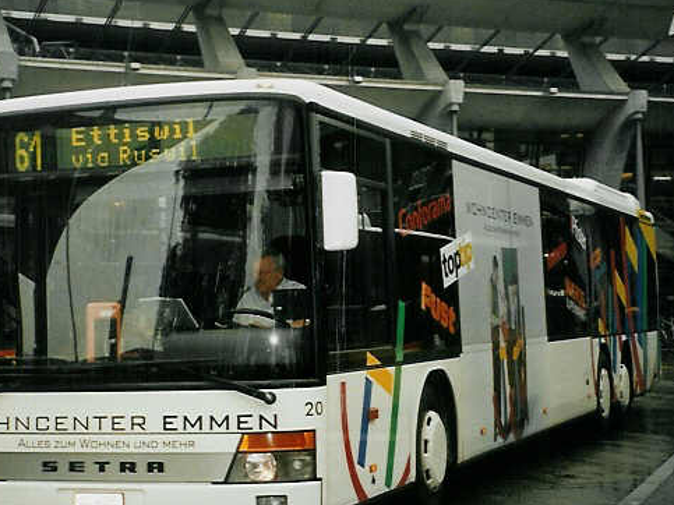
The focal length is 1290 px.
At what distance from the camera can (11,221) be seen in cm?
743

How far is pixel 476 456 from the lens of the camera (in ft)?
32.8

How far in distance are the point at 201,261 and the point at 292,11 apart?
242 cm

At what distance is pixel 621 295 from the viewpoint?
14786mm

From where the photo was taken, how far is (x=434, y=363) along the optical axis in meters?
9.09

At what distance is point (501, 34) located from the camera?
9.26 metres

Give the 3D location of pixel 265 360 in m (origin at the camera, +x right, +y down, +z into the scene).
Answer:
(-0.39, 0.59, 6.99)

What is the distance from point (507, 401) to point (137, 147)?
474 cm

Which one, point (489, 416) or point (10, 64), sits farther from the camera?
point (489, 416)

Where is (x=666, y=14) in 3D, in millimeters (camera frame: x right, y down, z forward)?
(2295, -1660, 9074)

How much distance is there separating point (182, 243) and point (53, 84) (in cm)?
146

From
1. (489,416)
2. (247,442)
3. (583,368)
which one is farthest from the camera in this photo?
(583,368)

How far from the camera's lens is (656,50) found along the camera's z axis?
951 cm

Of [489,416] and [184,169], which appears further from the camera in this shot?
[489,416]

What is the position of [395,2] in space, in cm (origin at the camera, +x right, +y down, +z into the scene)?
(41, -174, 894)

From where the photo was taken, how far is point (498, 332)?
1067 centimetres

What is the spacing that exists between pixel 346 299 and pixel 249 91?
135 centimetres

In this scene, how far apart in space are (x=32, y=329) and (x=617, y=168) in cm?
565

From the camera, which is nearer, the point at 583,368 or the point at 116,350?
the point at 116,350

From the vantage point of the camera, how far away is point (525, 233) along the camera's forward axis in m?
11.7

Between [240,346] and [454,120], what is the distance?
3.31m

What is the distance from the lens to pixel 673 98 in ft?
31.7

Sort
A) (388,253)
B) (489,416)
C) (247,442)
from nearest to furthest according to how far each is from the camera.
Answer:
(247,442) → (388,253) → (489,416)
